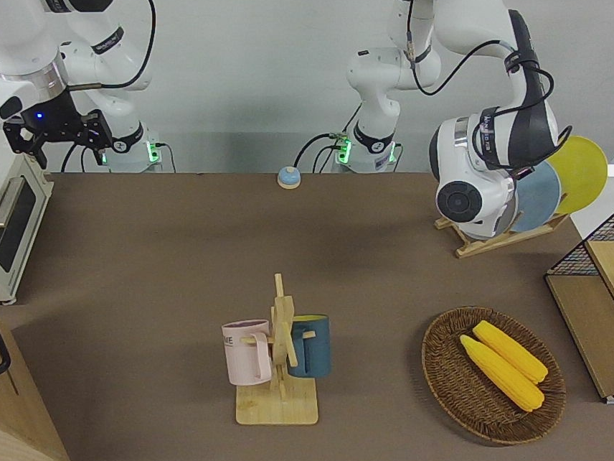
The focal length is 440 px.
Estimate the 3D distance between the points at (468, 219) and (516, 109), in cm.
17.7
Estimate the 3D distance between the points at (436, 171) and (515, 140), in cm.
12.9
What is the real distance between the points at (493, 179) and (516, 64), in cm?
17.8
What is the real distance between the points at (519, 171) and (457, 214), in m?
0.261
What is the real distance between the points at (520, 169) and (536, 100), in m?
0.242
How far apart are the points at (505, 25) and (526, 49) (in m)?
0.056
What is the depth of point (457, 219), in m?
0.726
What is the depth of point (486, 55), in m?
0.759
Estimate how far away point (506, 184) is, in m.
0.770
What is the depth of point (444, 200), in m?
0.724
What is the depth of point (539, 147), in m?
0.655
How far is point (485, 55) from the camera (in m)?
0.759
